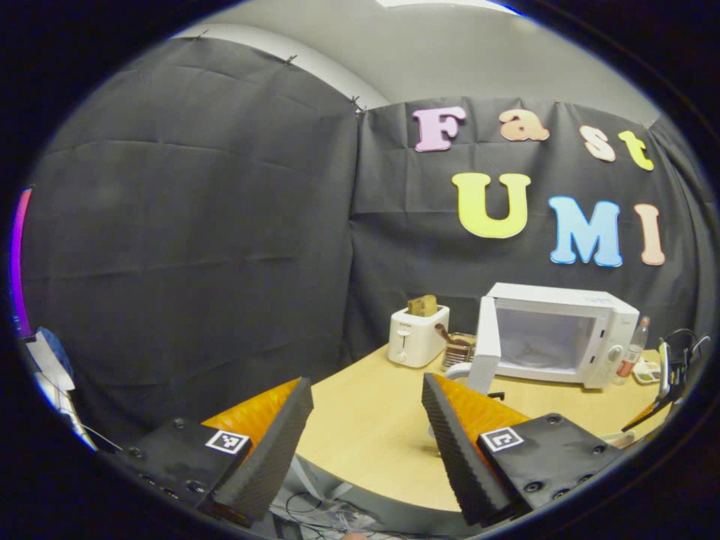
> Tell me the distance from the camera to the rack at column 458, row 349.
Close to 62.5cm.
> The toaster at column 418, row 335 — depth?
It's about 64.8cm away.
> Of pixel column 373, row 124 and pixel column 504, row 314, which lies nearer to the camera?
I'd say pixel column 504, row 314.
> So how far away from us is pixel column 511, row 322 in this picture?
Approximately 53.3cm.
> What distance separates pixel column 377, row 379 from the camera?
Somewhere near 60.1cm.
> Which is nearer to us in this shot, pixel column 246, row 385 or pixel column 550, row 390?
Going with pixel column 550, row 390.
